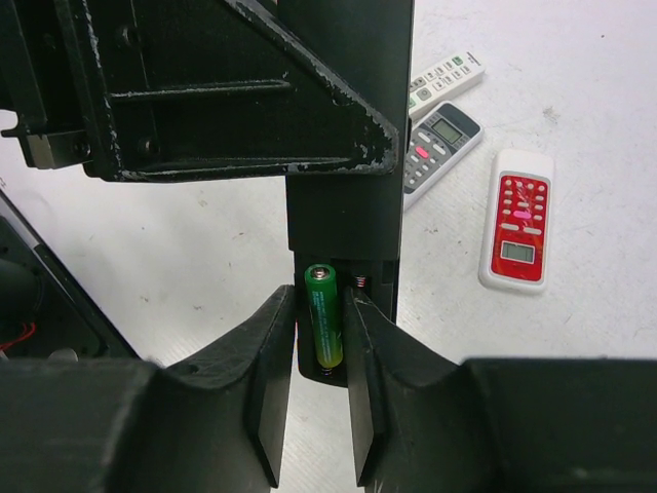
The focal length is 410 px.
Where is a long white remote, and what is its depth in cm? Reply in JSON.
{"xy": [447, 78], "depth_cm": 40.1}
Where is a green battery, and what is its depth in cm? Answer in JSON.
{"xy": [325, 313], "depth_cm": 13.9}
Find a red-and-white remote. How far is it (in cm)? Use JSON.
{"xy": [517, 222], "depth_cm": 35.1}
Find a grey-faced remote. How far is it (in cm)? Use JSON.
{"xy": [436, 145], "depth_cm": 38.0}
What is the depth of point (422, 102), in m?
0.40
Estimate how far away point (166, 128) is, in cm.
12.3
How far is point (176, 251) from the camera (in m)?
0.39
